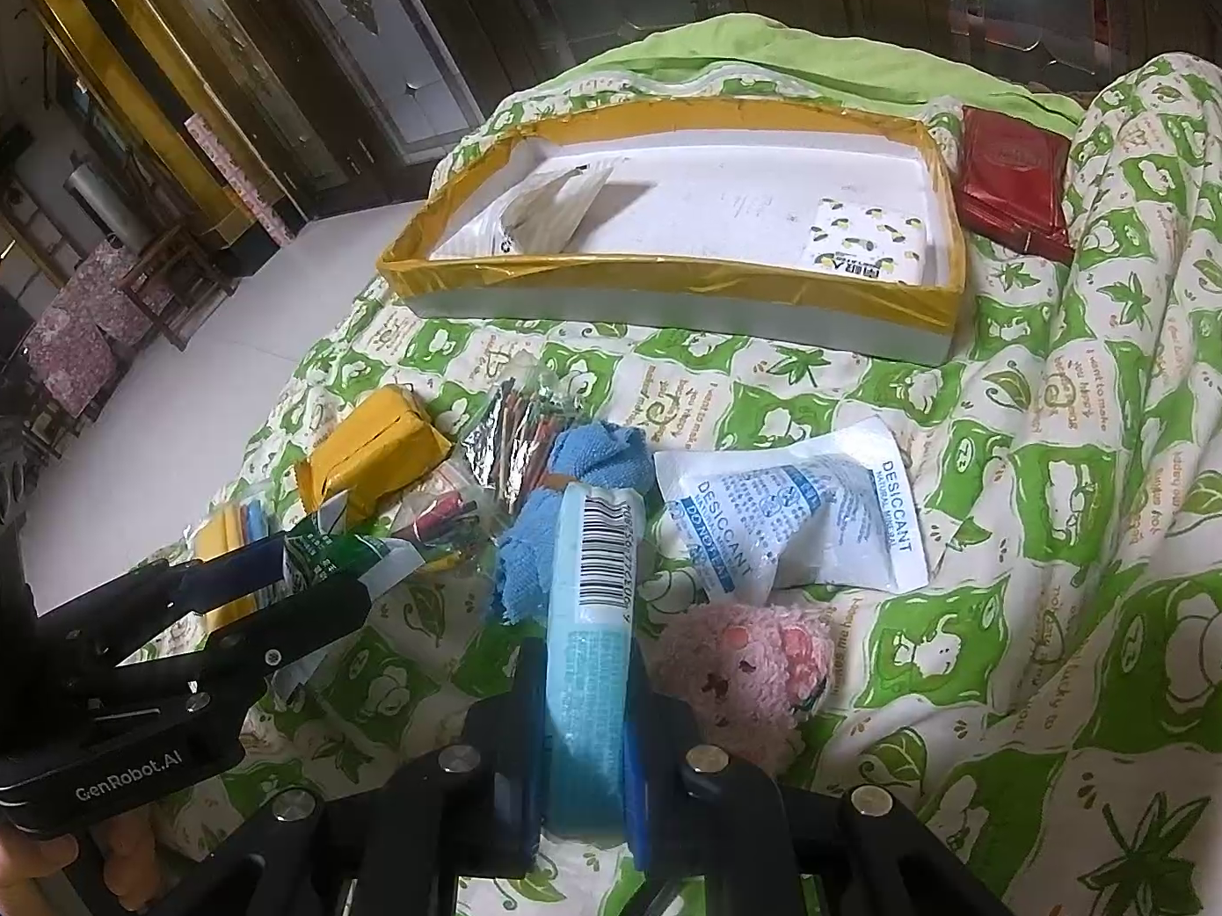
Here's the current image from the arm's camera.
Input: Verify: width of the light blue tissue pack > 2.7cm? True or false?
Output: false
Input: please estimate depth for the light blue tissue pack
Answer in cm. Round it.
Output: about 10cm
Input: Which is closest to the camera between the desiccant sachet and the pink plush toy?
Output: the pink plush toy
Input: Measure the straight-line distance from the light blue tissue pack at (594, 610) to the pink plush toy at (744, 672). Answer in cm. Round it.
Output: about 5cm
